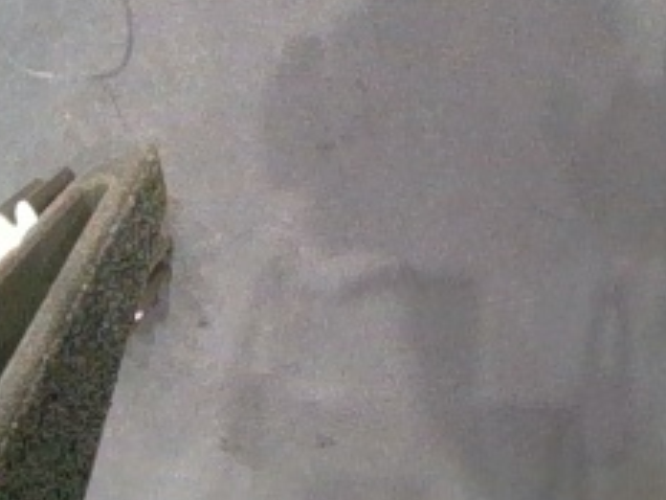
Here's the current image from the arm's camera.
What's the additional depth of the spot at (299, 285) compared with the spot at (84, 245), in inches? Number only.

7.3

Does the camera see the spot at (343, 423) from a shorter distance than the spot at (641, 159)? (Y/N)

N

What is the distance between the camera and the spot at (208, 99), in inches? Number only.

10.8

